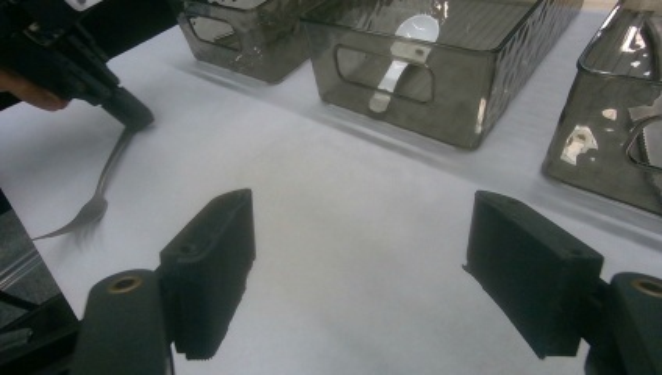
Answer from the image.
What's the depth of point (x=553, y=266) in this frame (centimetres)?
Approximately 6.9 centimetres.

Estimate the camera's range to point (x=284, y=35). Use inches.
13.1 inches or so.

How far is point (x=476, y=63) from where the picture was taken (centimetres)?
19.5 centimetres, roughly.

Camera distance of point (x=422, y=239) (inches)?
8.1 inches from the camera.

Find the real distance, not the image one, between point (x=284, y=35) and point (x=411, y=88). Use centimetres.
Best guess: 16.0 centimetres.

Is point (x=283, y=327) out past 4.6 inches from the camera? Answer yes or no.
yes

